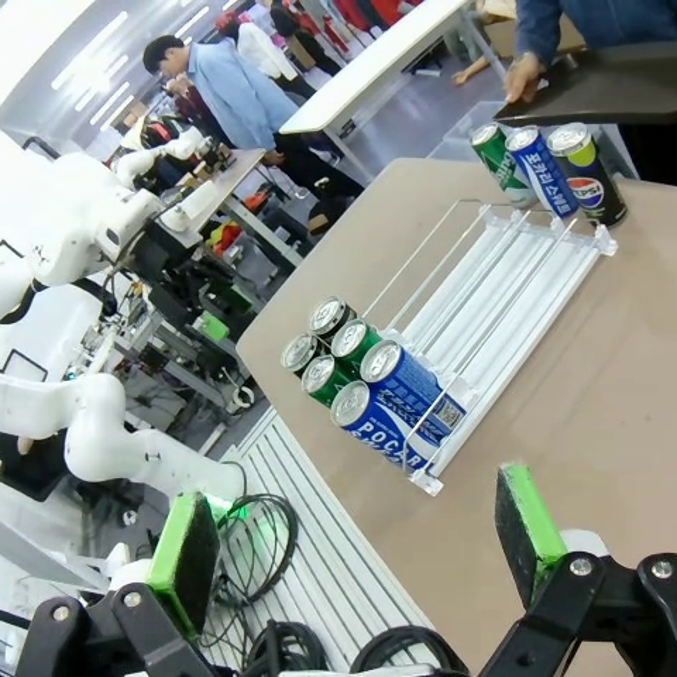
> Going by the picture, should the dark tray located at 649,83 be shifted right or left to make it less off-centre?
left
> Was the camera aimed too far left to have the rack located at 485,303 centred?
yes
